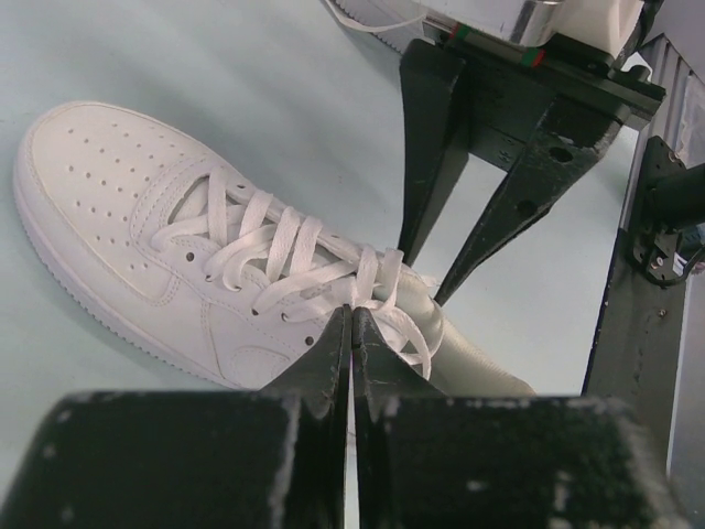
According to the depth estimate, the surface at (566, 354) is 0.386m from the camera.
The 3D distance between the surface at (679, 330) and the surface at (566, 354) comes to 0.189m.
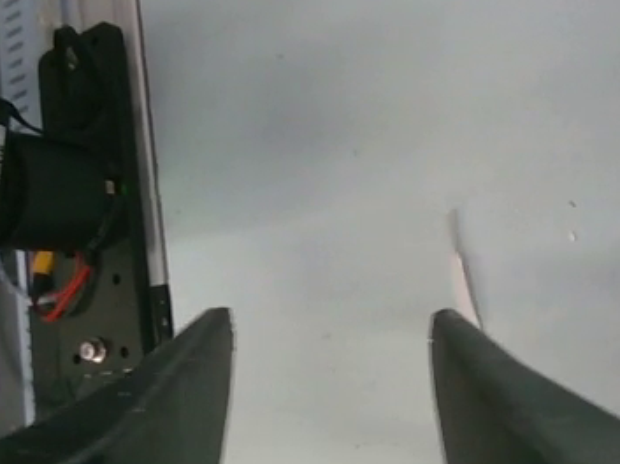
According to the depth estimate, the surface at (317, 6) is 0.330m from the camera.
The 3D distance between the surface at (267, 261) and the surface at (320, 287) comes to 0.034m.
